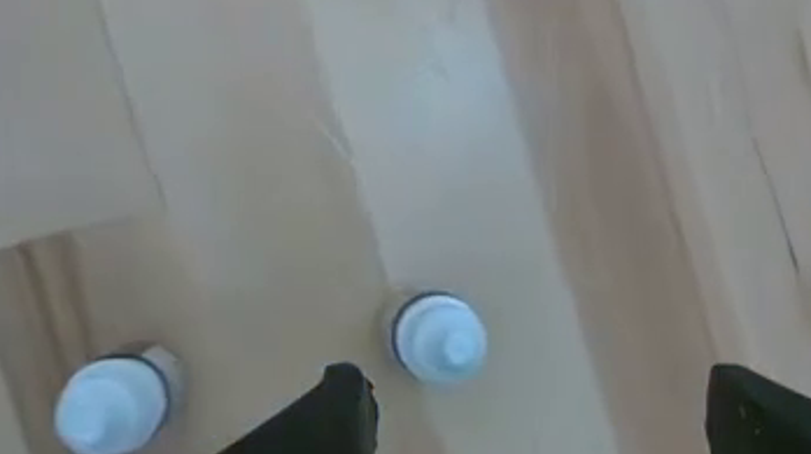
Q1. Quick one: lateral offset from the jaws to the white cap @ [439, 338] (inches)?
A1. left by 0.7 inches

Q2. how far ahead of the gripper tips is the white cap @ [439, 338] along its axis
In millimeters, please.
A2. approx. 40 millimeters

